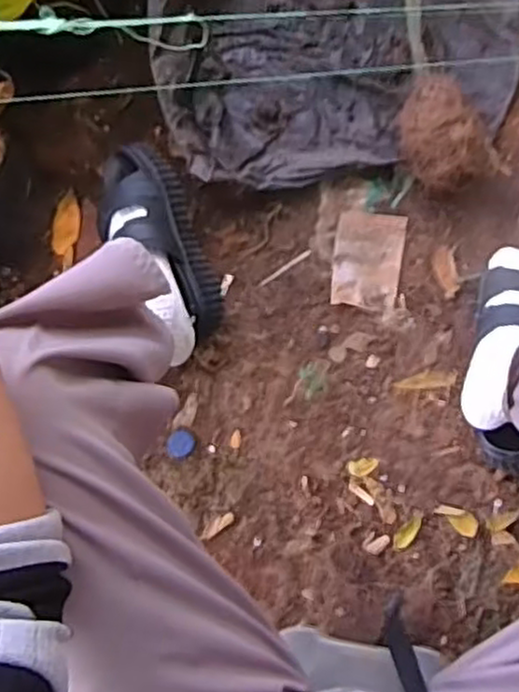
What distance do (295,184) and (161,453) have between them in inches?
13.64

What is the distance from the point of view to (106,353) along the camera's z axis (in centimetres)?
52.7

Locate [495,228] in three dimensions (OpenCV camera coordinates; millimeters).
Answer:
(265, -133, 824)

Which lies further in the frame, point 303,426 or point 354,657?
point 303,426

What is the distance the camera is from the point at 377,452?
2.556 ft

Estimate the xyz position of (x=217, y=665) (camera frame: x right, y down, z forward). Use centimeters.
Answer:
(-2.8, 21.0, 47.4)

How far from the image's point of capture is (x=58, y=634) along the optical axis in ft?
1.224

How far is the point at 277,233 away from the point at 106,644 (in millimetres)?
538

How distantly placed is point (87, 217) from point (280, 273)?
0.261m

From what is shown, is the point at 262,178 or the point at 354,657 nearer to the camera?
the point at 354,657

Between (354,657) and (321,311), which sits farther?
(321,311)

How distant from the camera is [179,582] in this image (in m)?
0.461

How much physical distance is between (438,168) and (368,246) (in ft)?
0.385

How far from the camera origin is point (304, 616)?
74.2 cm

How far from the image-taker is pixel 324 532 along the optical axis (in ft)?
2.513

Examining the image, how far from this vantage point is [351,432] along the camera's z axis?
78.1 centimetres

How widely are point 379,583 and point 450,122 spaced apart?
482 millimetres

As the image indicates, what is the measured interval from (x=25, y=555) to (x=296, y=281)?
1.764 ft

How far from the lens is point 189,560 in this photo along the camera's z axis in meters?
0.485

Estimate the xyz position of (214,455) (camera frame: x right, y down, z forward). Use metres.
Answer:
(-0.050, 0.121, 0.793)

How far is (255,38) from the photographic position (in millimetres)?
865
